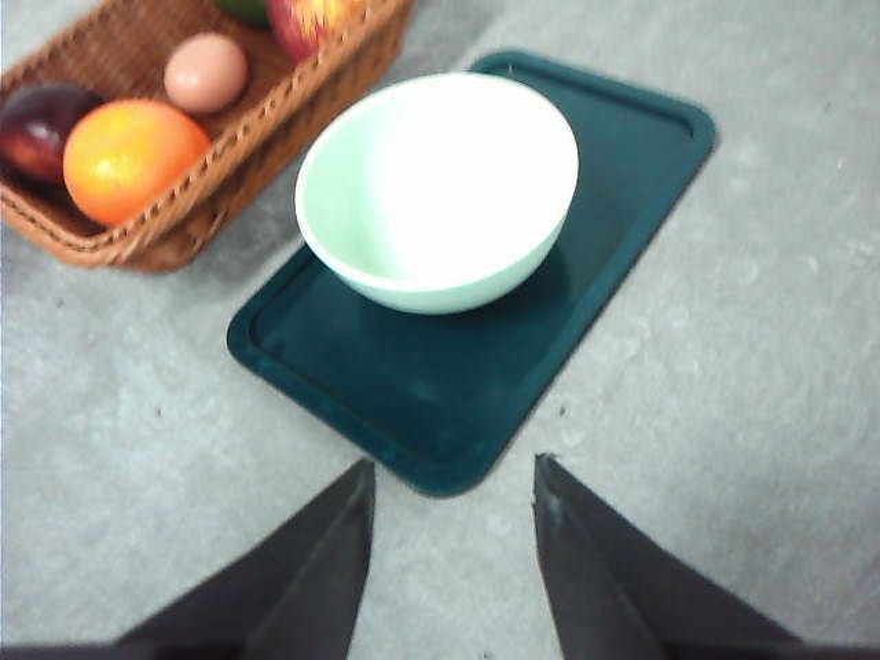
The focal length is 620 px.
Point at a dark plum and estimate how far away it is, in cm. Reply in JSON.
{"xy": [41, 124], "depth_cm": 35.2}
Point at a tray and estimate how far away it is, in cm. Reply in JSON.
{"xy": [454, 400], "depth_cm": 29.6}
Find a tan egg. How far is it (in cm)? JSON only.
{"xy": [208, 73], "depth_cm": 39.4}
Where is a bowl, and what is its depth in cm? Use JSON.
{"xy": [436, 184], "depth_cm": 34.7}
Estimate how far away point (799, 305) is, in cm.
29.9
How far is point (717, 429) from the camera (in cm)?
27.5
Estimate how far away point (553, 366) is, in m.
0.295
